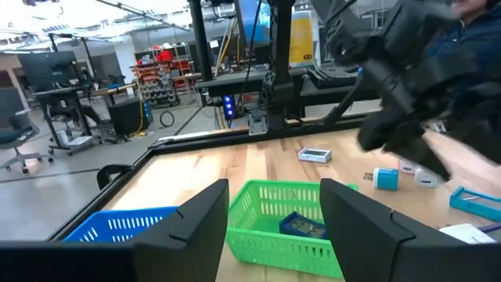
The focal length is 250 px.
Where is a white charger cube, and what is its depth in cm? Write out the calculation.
Position in the image: (310, 155)
Opposite edges: (298, 154), (330, 156)
Size in pixels = √((330 − 298)² + (156 − 154)²) = 32 px
Physical size ≈ 6.6 cm
Distance from the camera = focal length × physical size / size in pixels = 250 × 6.6 / 32 = 51.6 cm
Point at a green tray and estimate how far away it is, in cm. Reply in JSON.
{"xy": [267, 200], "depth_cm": 36.9}
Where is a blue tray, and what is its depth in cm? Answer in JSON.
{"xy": [112, 225], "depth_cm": 34.3}
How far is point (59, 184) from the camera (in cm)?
286.9
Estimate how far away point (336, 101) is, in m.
0.93
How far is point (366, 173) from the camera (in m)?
0.45
